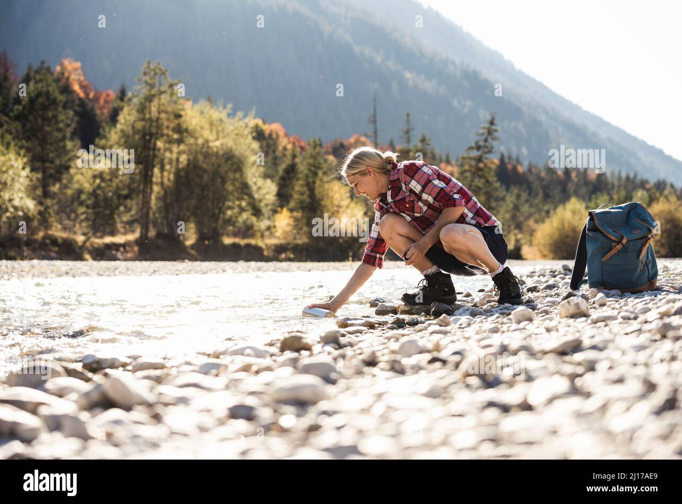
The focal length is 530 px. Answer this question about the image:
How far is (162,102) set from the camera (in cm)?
2870

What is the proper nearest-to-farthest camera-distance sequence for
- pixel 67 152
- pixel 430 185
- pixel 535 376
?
pixel 535 376, pixel 430 185, pixel 67 152

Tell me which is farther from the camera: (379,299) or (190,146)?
(190,146)

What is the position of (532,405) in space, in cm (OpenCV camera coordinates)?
(67, 54, 185)

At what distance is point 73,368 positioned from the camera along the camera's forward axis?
8.78 ft

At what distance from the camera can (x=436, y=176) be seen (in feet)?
13.6

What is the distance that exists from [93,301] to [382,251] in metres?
3.40

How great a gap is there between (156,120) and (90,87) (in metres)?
49.1

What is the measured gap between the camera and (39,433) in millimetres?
1775

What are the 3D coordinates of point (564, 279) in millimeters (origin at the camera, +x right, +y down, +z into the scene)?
(2853, 351, 6713)

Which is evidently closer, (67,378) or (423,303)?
(67,378)

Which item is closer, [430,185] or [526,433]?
[526,433]

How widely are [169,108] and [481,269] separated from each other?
27827 millimetres

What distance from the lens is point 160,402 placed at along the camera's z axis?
2.14 metres

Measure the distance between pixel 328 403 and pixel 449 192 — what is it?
2449 millimetres

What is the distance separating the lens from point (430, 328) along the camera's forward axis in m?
3.47

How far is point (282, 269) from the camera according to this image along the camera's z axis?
12.9 meters

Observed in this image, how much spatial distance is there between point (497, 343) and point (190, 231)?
31.2 meters

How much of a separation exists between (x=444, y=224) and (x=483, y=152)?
33771 mm

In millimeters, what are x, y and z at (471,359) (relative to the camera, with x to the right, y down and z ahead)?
(592, 485, 2375)

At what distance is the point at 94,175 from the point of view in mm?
30491

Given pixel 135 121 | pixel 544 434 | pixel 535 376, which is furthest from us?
pixel 135 121
